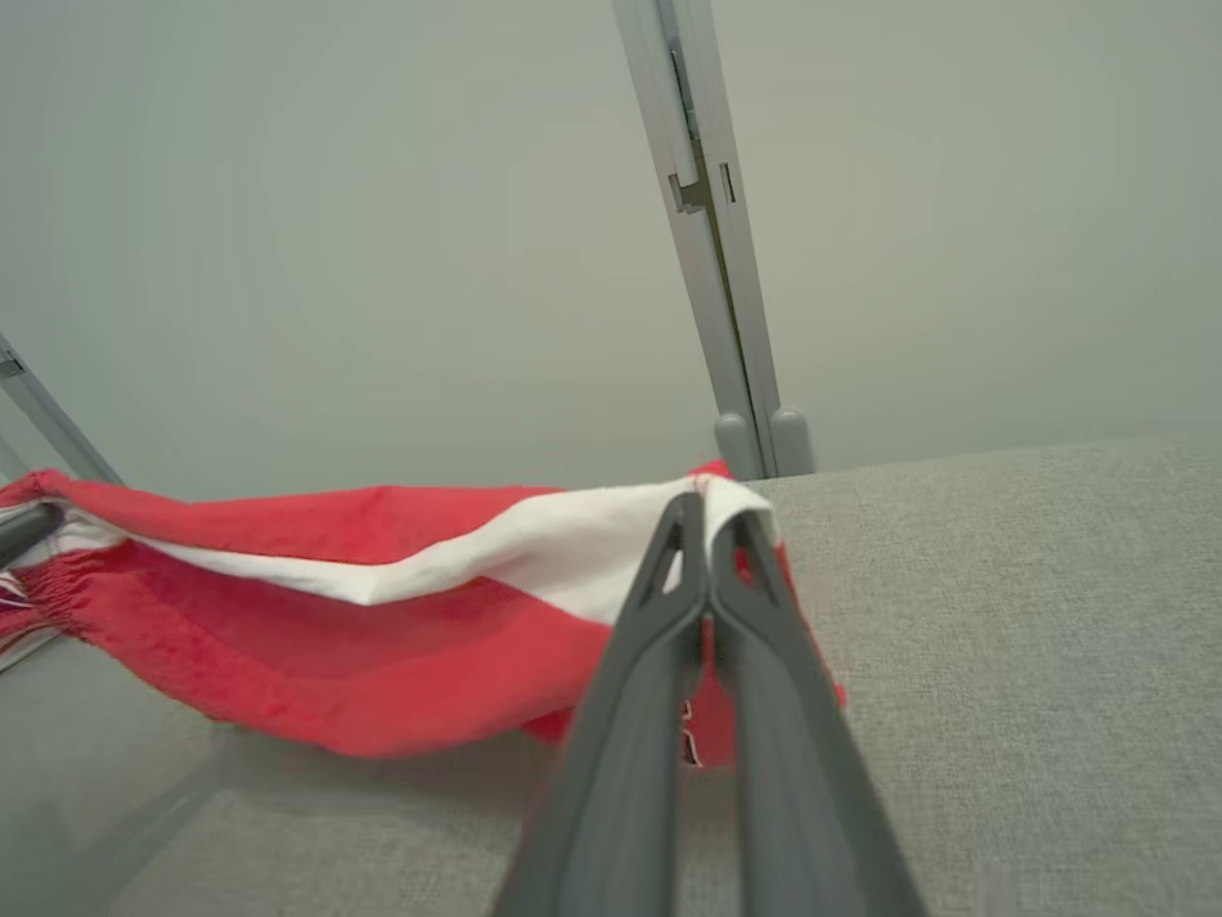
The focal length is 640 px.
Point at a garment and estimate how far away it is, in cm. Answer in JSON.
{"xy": [374, 621], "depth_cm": 20.4}
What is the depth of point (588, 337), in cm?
71.1
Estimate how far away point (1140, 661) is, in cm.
23.2
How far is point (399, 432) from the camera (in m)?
0.835
